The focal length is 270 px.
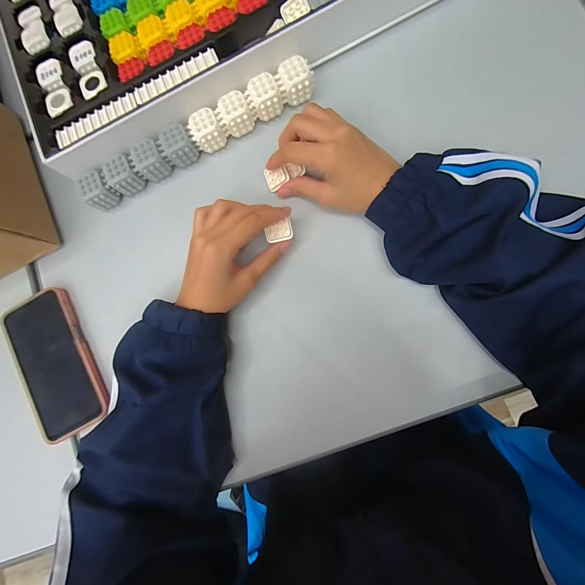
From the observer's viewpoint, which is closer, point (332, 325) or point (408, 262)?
point (408, 262)

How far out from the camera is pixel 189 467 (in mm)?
249

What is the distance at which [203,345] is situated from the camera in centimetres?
26.3

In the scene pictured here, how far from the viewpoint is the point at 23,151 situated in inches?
13.34

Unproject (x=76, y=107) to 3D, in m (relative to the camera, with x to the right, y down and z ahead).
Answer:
(-0.241, -0.206, 0.301)

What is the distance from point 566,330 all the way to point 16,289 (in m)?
0.575

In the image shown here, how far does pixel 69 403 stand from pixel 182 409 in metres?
0.163

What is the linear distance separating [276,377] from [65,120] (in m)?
0.366

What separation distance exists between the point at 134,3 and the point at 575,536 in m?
0.618

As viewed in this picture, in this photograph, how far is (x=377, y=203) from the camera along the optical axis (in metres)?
0.261

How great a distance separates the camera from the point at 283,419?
0.285m

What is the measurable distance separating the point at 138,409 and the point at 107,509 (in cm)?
8.5

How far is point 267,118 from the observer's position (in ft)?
1.021

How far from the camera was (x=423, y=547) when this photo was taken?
201 mm

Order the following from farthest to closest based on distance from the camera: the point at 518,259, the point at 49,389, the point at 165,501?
the point at 49,389
the point at 165,501
the point at 518,259

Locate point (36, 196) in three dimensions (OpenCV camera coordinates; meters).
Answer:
(-0.314, -0.118, 0.332)

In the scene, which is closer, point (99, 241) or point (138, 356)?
point (138, 356)

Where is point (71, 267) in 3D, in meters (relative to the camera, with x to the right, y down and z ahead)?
(-0.277, -0.032, 0.339)

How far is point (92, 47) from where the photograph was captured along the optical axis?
0.309m

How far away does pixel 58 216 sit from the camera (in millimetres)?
350

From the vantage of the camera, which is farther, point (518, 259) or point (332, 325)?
point (332, 325)

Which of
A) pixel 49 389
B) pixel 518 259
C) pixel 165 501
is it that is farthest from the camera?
pixel 49 389

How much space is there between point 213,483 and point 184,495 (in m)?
0.030
